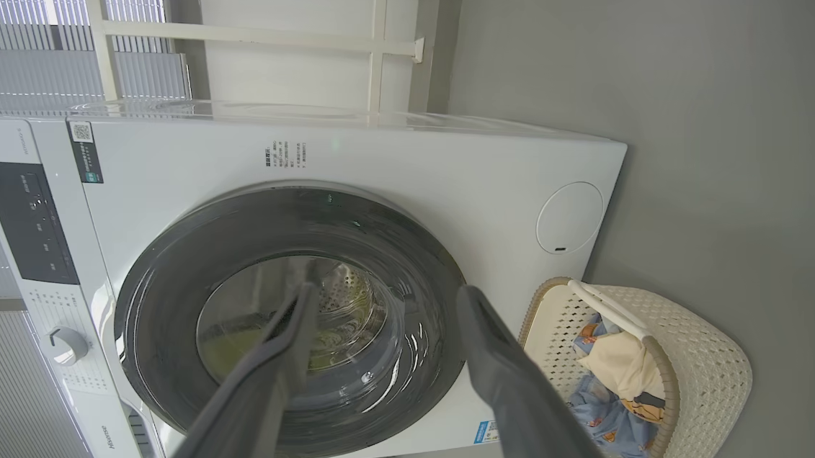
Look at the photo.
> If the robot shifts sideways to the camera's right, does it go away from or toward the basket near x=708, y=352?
toward
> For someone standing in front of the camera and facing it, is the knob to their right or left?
right
